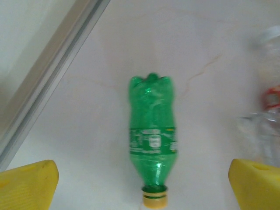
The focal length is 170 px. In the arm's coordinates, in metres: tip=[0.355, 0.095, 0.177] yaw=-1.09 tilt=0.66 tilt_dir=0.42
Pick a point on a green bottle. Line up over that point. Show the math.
Green bottle: pixel (153, 140)
Where the gripper would land: (138, 154)
Gap right in the image ~ 0.016 m
Gap up in the image ~ 0.015 m
Image right, in the arm's axes = (cos(yaw), sin(yaw)) = (cos(-1.09), sin(-1.09)) = (0.462, -0.887)
Image up, in the arm's axes = (-sin(yaw), cos(yaw)) = (0.887, 0.462)
Move = gap right * image right + gap up * image up = 0.016 * (0.462, -0.887) + 0.015 * (0.887, 0.462) = (0.021, -0.007) m
New position = tip + move = (0.355, 0.095) + (0.021, -0.007) = (0.376, 0.088) m
Distance to move = sqrt(0.021**2 + (-0.007)**2) = 0.022 m
Already lined up (within 0.02 m)? 0.022 >= 0.02, so no
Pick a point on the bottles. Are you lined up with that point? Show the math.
Bottles: pixel (262, 126)
Where the gripper would land: (138, 154)
Gap right in the image ~ 0.178 m
Gap up in the image ~ 0.031 m
Image right, in the arm's axes = (cos(yaw), sin(yaw)) = (cos(-1.09), sin(-1.09)) = (0.462, -0.887)
Image up, in the arm's axes = (-sin(yaw), cos(yaw)) = (0.887, 0.462)
Move = gap right * image right + gap up * image up = 0.178 * (0.462, -0.887) + 0.031 * (0.887, 0.462) = (0.110, -0.144) m
New position = tip + move = (0.355, 0.095) + (0.110, -0.144) = (0.465, -0.049) m
Distance to move = sqrt(0.110**2 + (-0.144)**2) = 0.181 m
Lined up (within 0.02 m)? 0.181 >= 0.02, so no
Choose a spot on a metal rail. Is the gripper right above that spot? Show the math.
Metal rail: pixel (53, 78)
Where the gripper would land: (138, 154)
Gap right in the image ~ -0.133 m
Gap up in the image ~ 0.111 m
Image right, in the arm's axes = (cos(yaw), sin(yaw)) = (cos(-1.09), sin(-1.09)) = (0.462, -0.887)
Image up, in the arm's axes = (-sin(yaw), cos(yaw)) = (0.887, 0.462)
Move = gap right * image right + gap up * image up = -0.133 * (0.462, -0.887) + 0.111 * (0.887, 0.462) = (0.037, 0.169) m
New position = tip + move = (0.355, 0.095) + (0.037, 0.169) = (0.392, 0.264) m
Distance to move = sqrt(0.037**2 + 0.169**2) = 0.173 m
Lined up (within 0.02 m)? 0.173 >= 0.02, so no
